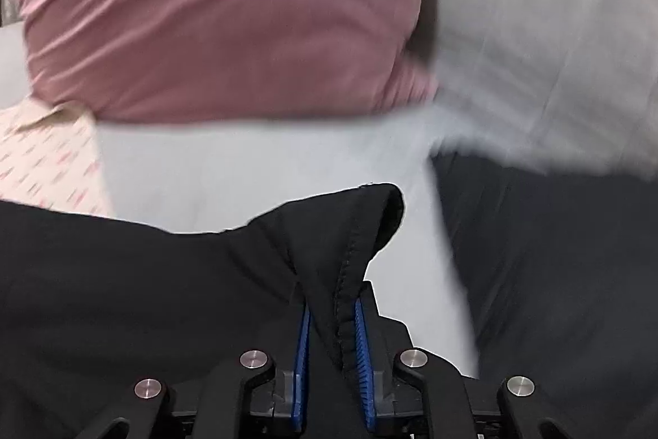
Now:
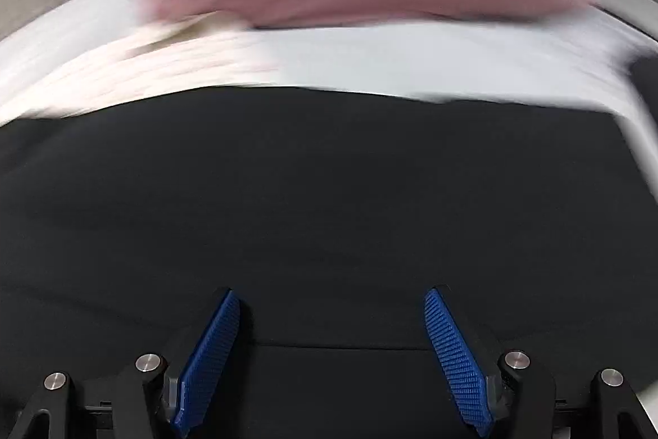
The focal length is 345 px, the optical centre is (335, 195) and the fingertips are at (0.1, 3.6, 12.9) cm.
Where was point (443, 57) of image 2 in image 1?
[252, 160]
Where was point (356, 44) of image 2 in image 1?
[177, 148]
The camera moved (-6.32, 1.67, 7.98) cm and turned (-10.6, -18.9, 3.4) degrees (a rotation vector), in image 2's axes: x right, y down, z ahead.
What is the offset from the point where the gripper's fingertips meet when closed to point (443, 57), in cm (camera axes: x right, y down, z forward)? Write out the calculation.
Same point in image 1: (252, 160)
Lens distortion: too large to triangulate
Depth ≈ 26.1 cm
Right of the camera ≈ 9.0 cm
Down from the camera ≈ -11.5 cm
Offset = (right, down, depth) - fingertips = (9.0, -11.5, 26.1) - (0.1, 3.6, 12.9) = (8.9, -15.1, 13.2) cm
Would closing now pinch that exact spot? no
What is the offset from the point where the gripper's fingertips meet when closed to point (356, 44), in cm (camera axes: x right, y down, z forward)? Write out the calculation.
Same point in image 1: (177, 148)
Lens distortion: too large to triangulate
Depth ≈ 28.2 cm
Right of the camera ≈ 1.8 cm
Down from the camera ≈ -13.3 cm
Offset = (right, down, depth) - fingertips = (1.8, -13.3, 28.2) - (0.1, 3.6, 12.9) = (1.7, -16.9, 15.3) cm
Would closing now pinch that exact spot? no
